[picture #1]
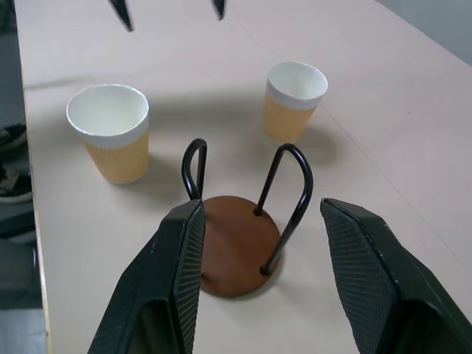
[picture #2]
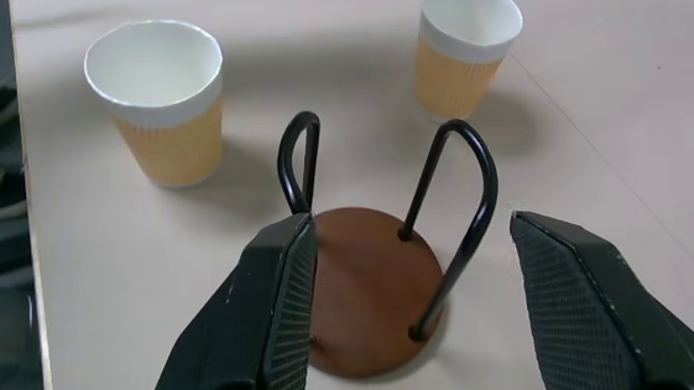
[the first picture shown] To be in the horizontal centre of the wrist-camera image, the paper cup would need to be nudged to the right.
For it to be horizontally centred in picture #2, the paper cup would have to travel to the right.
